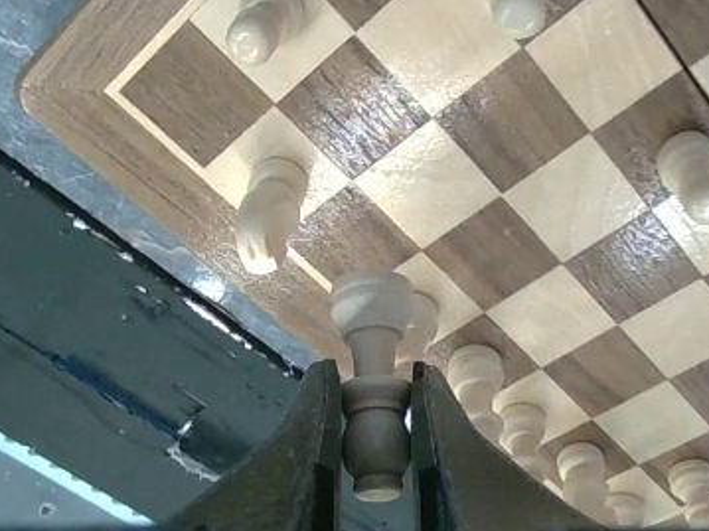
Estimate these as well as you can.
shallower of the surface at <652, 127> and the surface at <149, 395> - The surface at <652, 127>.
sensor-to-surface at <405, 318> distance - 0.151 m.
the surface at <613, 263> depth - 0.228 m.
